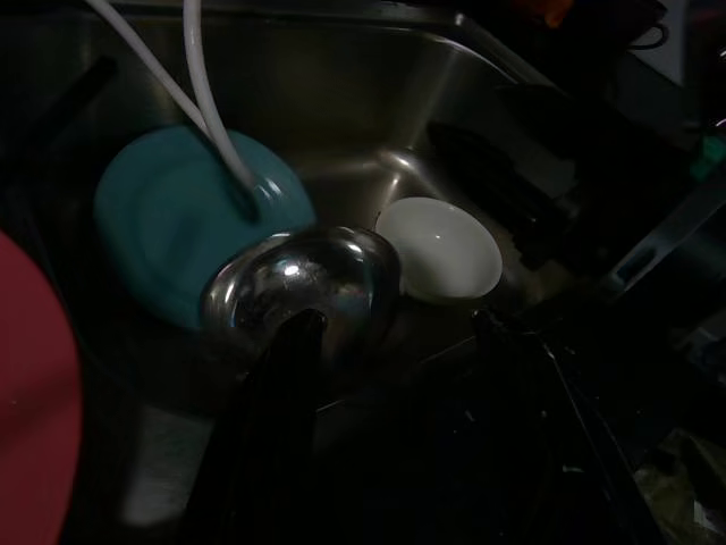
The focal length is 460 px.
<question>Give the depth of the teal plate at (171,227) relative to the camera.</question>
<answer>around 433 mm</answer>
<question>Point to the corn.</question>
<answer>not found</answer>
